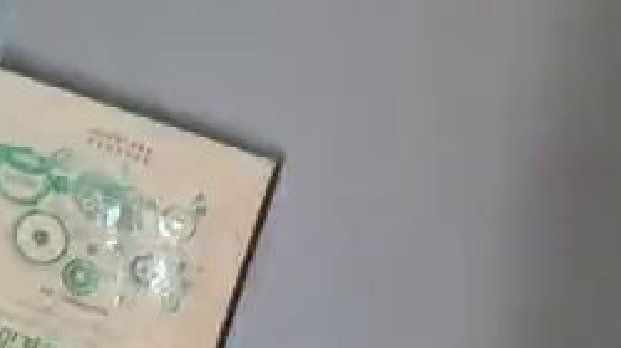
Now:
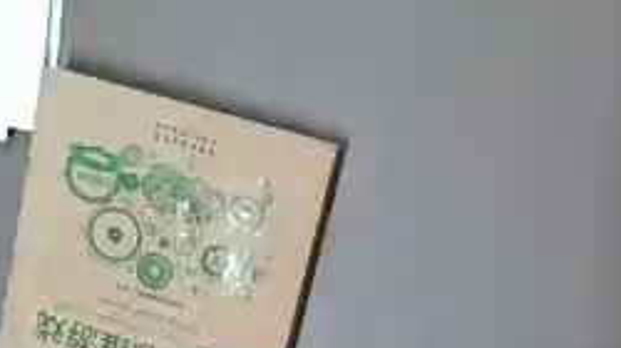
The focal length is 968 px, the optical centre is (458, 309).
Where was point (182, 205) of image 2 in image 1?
[113, 212]
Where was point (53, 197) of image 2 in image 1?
out of view
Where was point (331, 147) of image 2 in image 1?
[268, 163]
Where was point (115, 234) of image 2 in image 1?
[41, 238]
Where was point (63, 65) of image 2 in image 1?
out of view
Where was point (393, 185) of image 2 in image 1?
[327, 204]
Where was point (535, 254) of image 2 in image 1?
[462, 279]
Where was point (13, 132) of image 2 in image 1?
out of view
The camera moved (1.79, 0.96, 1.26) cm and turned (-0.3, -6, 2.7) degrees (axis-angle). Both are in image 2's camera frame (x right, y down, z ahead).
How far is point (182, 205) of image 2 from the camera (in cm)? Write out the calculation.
Same point in image 1: (113, 212)
Lens distortion: small
Without the rotation = (113, 212) rotated by (0.3, 6, -2.7) degrees = (219, 223)
Parallax in x = 219 - 182 = 37 px
Pixels from centre = 219 - 458 = -239 px
Depth = (focal length * move right - pixels from centre * move ahead) / parallax = (968 * 1.79 - (-239) * 1.26) / 37 = (1732.72 - (-301.14)) / 37 = 2033.86 / 37 = 55.0 cm
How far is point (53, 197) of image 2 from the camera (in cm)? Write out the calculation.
Same point in image 1: out of view, so can't triangulate
Depth by eye ≈ 55.6 cm
